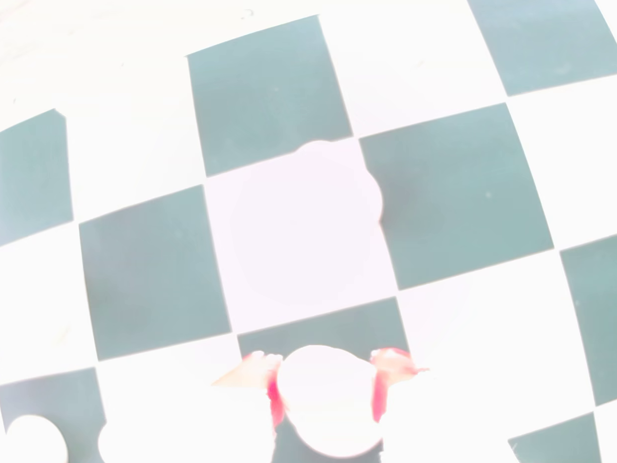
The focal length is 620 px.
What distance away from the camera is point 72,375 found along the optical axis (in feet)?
0.472

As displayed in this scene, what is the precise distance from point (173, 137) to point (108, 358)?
0.192 ft

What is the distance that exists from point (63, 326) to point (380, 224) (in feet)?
0.278

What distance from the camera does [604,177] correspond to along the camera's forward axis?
0.425 feet

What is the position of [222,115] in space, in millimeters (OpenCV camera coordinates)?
(-21, -29, 151)

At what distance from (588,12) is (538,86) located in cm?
3.1

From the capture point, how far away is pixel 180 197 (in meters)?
0.148

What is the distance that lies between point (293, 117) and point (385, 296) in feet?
0.160

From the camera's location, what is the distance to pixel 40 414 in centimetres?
14.3

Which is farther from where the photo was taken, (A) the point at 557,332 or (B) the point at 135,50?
(B) the point at 135,50

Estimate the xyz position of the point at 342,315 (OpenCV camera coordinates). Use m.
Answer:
(0.008, 0.019, 0.135)

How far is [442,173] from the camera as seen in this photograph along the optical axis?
137 mm

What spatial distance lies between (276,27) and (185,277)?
0.069 metres

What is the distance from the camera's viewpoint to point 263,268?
14.0 centimetres

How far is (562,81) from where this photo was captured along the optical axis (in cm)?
13.6

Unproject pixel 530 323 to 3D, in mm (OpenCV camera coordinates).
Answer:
(49, 20, 126)

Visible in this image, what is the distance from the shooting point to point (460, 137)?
0.454 ft

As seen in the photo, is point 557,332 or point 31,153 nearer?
point 557,332

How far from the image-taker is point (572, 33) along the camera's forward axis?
139mm

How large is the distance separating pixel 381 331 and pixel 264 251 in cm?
3.3
